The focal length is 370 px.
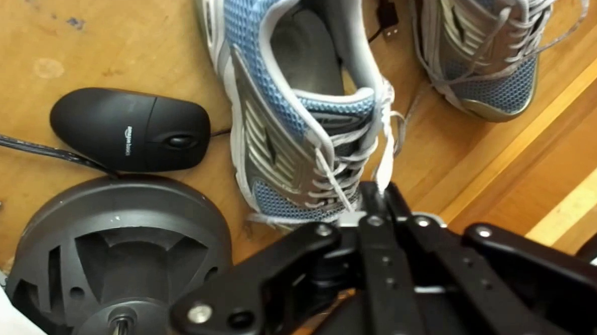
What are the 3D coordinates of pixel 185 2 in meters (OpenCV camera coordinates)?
(-0.079, -0.116, 0.261)

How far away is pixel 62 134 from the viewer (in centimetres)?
25.7

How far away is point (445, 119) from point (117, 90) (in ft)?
1.013

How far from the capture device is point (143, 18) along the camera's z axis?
0.257 m

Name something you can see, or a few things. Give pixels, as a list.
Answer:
- white lace [384, 169]

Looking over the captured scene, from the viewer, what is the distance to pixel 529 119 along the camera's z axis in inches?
16.77

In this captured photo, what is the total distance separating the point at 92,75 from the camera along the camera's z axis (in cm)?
26.3

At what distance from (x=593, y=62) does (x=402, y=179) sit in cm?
26.3

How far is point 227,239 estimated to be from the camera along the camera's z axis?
33.6 centimetres

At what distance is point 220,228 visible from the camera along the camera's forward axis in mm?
323

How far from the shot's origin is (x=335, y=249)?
4.70 inches

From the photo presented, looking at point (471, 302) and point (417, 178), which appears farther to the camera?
point (417, 178)

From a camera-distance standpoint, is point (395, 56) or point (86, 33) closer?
point (86, 33)

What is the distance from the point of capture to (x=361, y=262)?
0.323 feet

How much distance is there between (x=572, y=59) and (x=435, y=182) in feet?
0.667

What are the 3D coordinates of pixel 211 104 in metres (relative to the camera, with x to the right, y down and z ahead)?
(-0.070, -0.051, 0.300)

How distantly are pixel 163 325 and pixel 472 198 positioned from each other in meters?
0.428

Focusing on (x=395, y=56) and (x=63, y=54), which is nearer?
(x=63, y=54)
